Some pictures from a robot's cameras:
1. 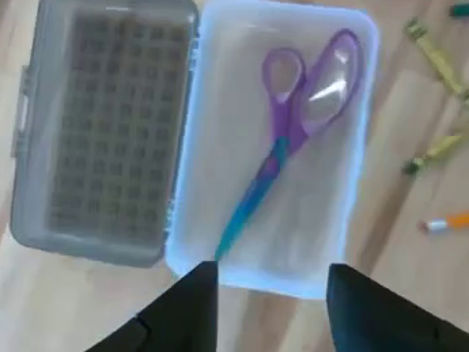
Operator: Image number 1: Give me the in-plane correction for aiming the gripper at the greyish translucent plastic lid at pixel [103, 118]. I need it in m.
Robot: 0.127 meters left and 0.001 meters up to line up with the greyish translucent plastic lid at pixel [103, 118].
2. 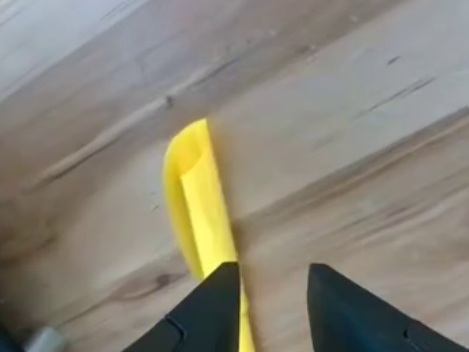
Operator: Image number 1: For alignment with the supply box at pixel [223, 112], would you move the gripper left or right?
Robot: The supply box at pixel [223, 112]? left.
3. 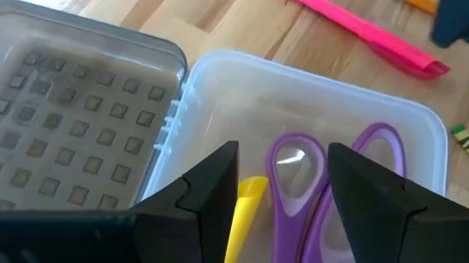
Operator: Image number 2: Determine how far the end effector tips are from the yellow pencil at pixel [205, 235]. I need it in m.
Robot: The fingertips are 0.034 meters from the yellow pencil at pixel [205, 235].
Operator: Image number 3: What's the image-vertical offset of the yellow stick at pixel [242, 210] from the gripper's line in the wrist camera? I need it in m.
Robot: 0.041 meters down relative to the gripper axis.
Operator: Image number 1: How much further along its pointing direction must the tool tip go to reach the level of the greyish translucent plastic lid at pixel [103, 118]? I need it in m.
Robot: 0.283 meters or so.
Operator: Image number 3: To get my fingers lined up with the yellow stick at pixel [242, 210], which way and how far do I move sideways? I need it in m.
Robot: It comes to 0.020 meters left.
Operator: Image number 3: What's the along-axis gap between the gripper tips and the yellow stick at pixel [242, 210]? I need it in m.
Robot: 0.019 meters or so.
